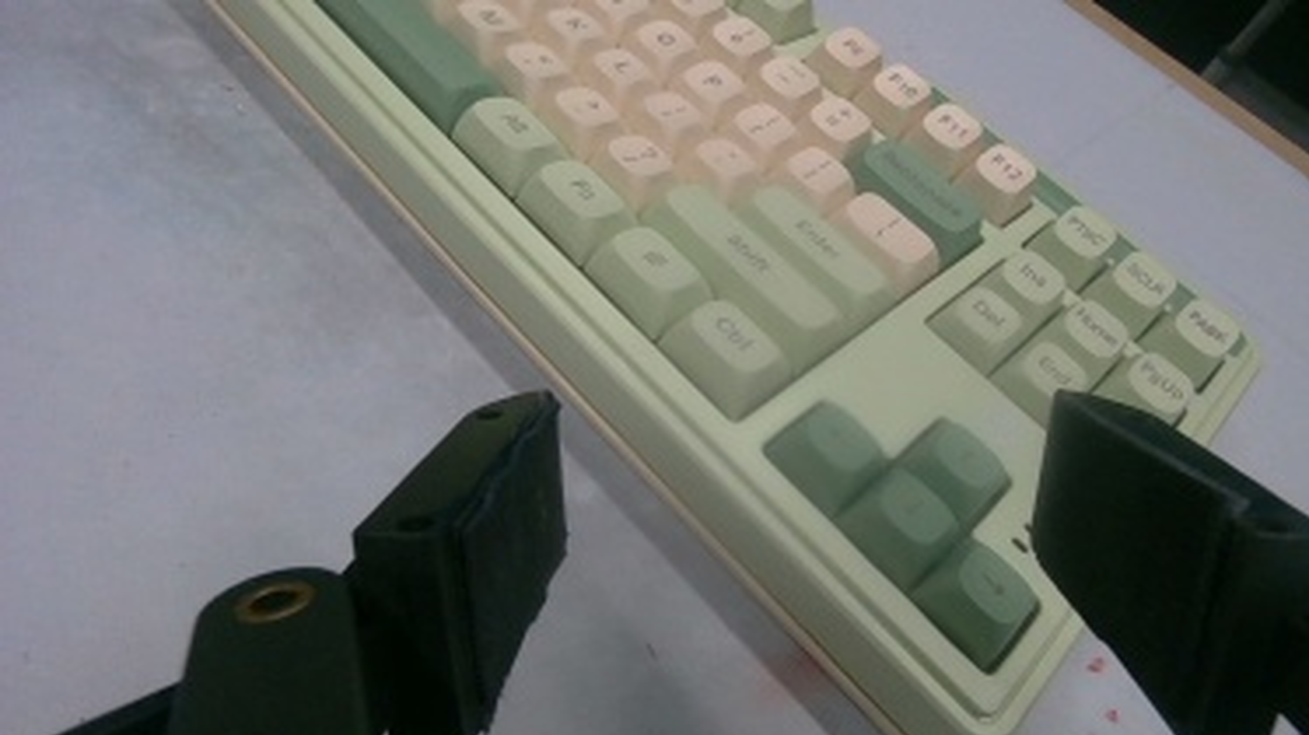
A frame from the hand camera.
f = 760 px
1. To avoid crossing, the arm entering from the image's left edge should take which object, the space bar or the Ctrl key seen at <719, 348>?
the space bar
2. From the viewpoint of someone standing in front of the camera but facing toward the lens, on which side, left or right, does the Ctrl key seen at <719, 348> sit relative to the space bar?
left
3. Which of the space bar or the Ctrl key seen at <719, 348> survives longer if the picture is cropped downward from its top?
the Ctrl key
